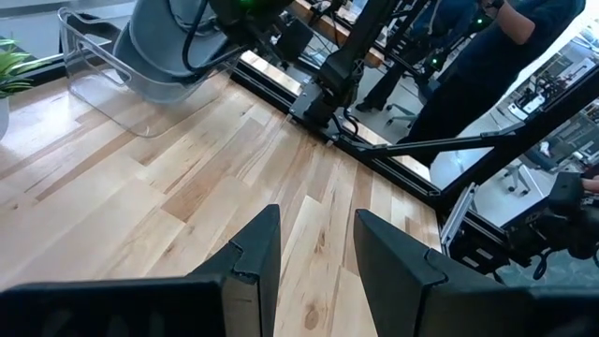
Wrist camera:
[INFO] camera distance difference the surface at x=369, y=192 vs the surface at x=333, y=216: 11.1cm
[INFO] farther from viewpoint the surface at x=36, y=139 vs the surface at x=377, y=23: The surface at x=377, y=23
[INFO] nearer the camera, the surface at x=33, y=133 or the surface at x=113, y=265: The surface at x=113, y=265
[INFO] Euclidean distance the surface at x=333, y=216 to the surface at x=369, y=192: 14.6cm
[INFO] distance between the surface at x=33, y=133 and the surface at x=113, y=265: 20.2cm
[INFO] depth at the surface at x=324, y=274: 43.9cm
